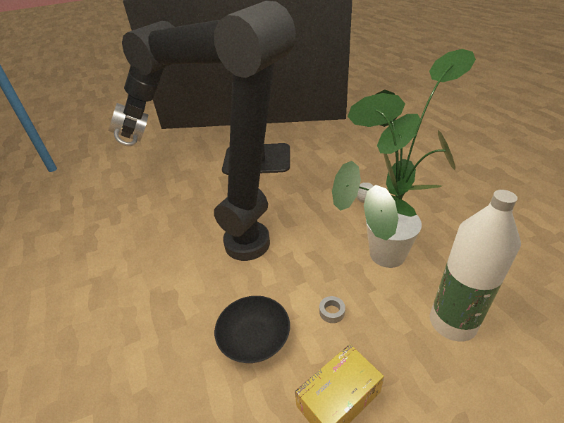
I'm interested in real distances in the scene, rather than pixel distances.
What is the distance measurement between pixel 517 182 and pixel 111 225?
114.4 centimetres

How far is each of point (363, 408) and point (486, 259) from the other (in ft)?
1.019

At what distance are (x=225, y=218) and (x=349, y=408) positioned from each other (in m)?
0.445

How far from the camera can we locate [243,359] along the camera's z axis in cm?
66.9

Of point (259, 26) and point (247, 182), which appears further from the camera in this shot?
point (247, 182)

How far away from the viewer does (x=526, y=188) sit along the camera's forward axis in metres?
1.016

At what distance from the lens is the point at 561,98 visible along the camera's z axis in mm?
1420

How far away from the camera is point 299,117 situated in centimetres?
111.8

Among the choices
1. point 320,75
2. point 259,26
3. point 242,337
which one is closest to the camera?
point 259,26

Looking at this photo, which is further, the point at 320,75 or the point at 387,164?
the point at 320,75

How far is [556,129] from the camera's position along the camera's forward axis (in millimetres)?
1246

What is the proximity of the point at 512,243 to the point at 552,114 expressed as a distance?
1096mm

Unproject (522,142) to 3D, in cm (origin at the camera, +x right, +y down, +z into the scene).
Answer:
(78.4, -22.5, 119.6)

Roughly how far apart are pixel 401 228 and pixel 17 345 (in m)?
0.823

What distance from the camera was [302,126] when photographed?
4.526ft

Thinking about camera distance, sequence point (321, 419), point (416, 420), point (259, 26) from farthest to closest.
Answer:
point (416, 420) → point (321, 419) → point (259, 26)

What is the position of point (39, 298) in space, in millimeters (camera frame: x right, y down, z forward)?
(-548, 197, 829)

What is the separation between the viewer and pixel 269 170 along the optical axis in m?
1.150

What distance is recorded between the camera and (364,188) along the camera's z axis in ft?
2.465

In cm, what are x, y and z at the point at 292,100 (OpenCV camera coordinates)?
(3.0, -32.9, 108.4)

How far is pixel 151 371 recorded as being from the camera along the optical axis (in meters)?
0.679

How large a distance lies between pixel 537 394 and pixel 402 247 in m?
0.328
